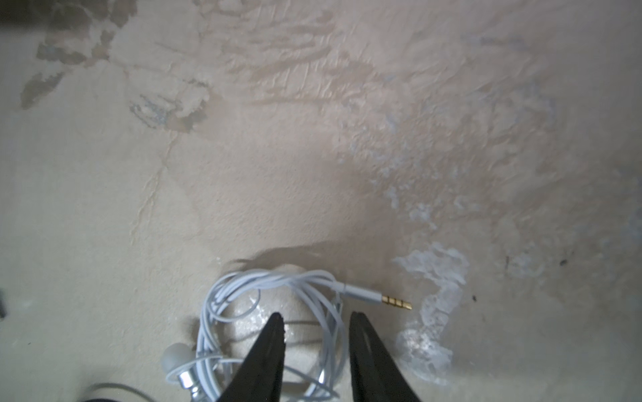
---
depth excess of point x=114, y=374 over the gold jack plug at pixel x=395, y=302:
2.2 centimeters
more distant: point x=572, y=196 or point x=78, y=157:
point x=78, y=157
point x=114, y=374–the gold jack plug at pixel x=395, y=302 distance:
16.3 centimeters
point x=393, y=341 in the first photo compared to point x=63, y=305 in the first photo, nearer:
point x=393, y=341 in the first photo
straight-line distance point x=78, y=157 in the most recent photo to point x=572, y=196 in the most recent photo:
25.0 centimeters
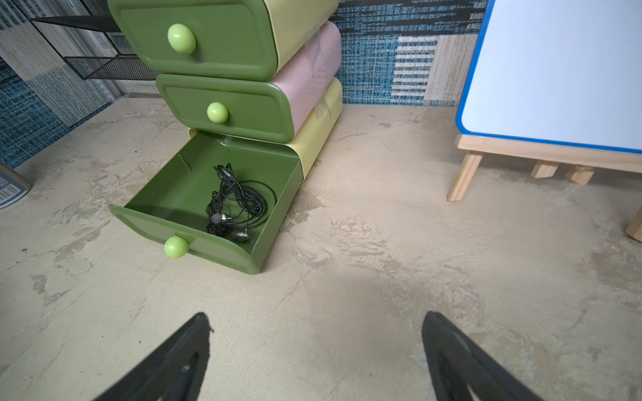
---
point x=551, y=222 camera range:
27.4 centimeters
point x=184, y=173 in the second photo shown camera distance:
36.5 centimeters
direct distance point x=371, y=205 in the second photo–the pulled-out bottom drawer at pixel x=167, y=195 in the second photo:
30.8 centimeters
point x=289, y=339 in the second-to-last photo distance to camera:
11.4 centimeters
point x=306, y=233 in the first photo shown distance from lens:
11.2 centimeters
